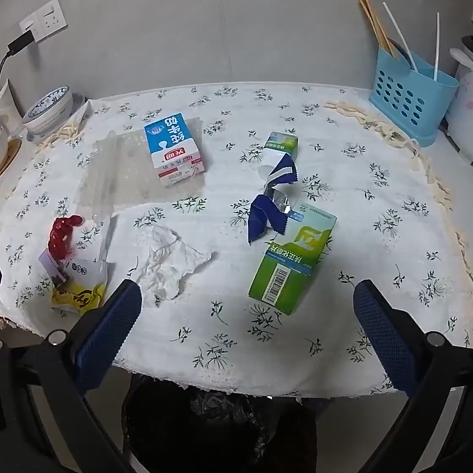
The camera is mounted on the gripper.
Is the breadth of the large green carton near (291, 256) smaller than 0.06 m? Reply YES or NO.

YES

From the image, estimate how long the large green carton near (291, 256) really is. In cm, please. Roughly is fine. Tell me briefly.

The object referred to as the large green carton near (291, 256) is roughly 11 cm long.

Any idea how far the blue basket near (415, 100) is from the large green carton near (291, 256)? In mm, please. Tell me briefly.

Straight-line distance, the blue basket near (415, 100) to the large green carton near (291, 256): 341 mm.

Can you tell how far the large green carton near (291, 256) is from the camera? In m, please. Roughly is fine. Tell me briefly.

Looking through the camera, the large green carton near (291, 256) is about 0.24 m away.

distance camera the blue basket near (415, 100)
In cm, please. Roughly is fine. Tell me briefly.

The z-distance from the camera to the blue basket near (415, 100) is 34 cm.

